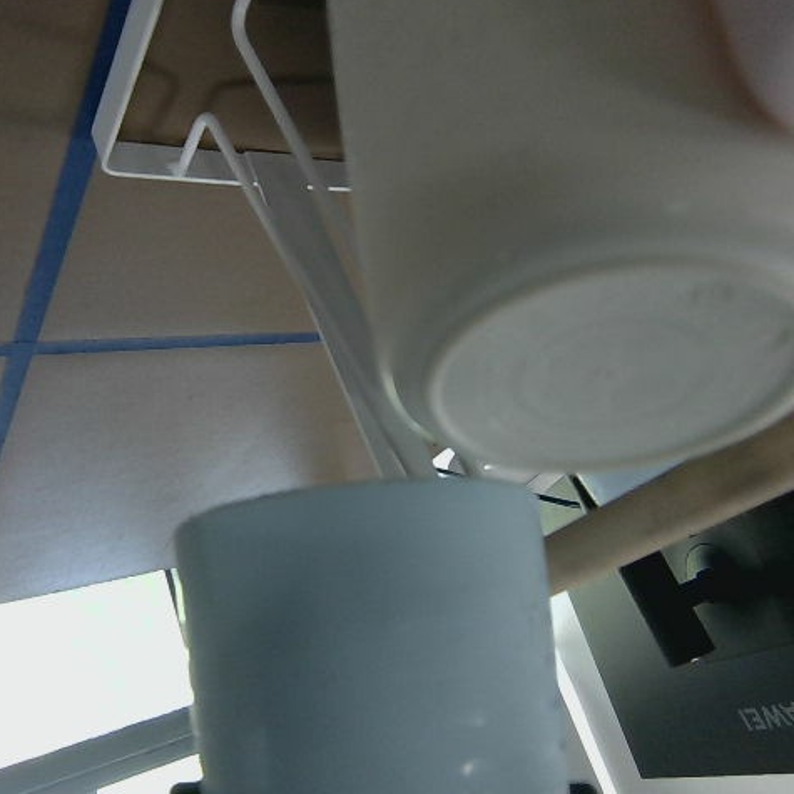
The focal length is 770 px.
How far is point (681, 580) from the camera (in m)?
0.689
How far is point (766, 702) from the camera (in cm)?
62.9
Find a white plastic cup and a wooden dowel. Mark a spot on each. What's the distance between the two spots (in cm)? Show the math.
White plastic cup: pixel (370, 619), depth ≈ 9.7 cm
Wooden dowel: pixel (719, 485), depth ≈ 14.5 cm
Difference across the image ≈ 7.0 cm
Depth difference = 14.5 - 9.7 = 4.8 cm
Straight-line distance = √(difference across the image² + depth difference²) = √(7.0² + 4.8²) = 8.5 cm
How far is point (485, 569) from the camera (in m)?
0.104
